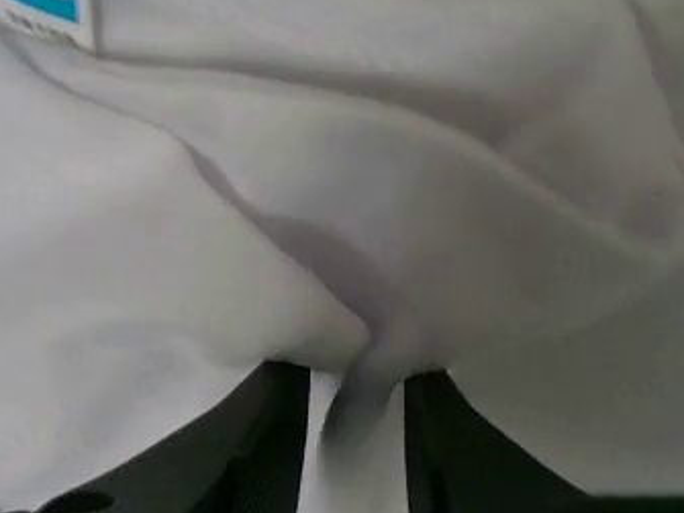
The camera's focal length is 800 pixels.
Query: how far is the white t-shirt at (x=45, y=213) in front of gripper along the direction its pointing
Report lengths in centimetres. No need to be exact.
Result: 2
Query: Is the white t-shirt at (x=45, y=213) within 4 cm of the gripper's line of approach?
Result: No.
